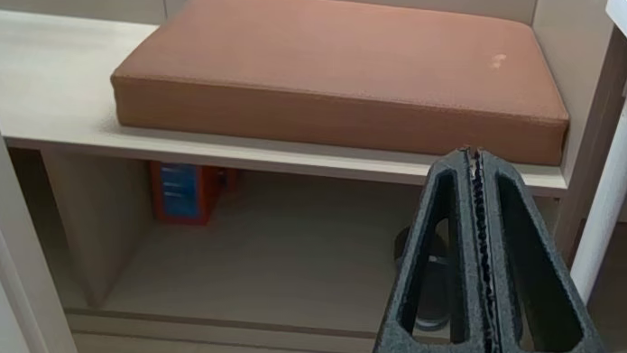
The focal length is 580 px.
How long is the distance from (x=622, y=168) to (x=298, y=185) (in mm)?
804

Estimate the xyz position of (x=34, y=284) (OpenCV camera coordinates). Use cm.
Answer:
(-30.9, 12.4, 71.1)

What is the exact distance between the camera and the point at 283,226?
50.11 inches

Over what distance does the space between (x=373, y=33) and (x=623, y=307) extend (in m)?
0.777

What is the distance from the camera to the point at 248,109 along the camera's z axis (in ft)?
2.909

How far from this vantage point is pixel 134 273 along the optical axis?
1.184 metres

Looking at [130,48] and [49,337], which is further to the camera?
[130,48]

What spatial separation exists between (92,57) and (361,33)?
49.7 cm

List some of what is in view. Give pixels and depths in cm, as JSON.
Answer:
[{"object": "cushion", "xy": [340, 66], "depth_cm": 92.7}]

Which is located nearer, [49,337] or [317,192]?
[49,337]

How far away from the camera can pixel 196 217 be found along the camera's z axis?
128.2 cm

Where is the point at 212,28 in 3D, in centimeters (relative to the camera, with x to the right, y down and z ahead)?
(-16.5, -25.0, 104.3)

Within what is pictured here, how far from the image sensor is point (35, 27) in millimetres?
1273

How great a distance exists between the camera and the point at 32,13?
1343 millimetres

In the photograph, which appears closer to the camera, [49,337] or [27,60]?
[49,337]

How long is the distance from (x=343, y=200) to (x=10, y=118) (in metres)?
0.651

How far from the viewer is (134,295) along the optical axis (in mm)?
1140

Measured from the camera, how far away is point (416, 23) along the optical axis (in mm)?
1101
